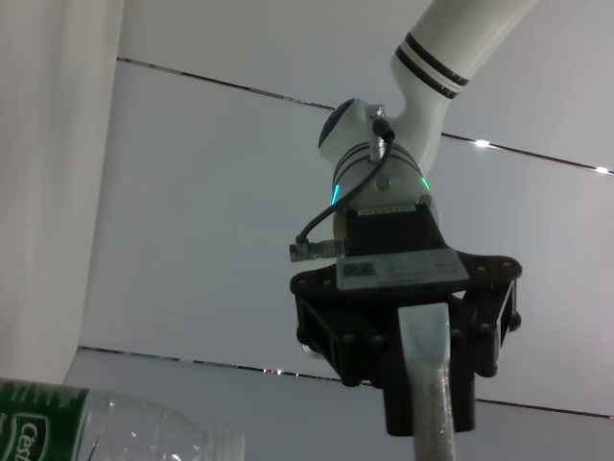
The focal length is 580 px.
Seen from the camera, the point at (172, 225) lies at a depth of 789 millimetres.
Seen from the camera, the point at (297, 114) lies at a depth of 765 millimetres.
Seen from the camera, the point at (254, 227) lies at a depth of 803 millimetres.
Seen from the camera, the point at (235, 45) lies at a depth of 731 millimetres.
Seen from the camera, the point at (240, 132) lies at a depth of 763 millimetres.
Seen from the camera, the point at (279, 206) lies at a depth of 798 millimetres.
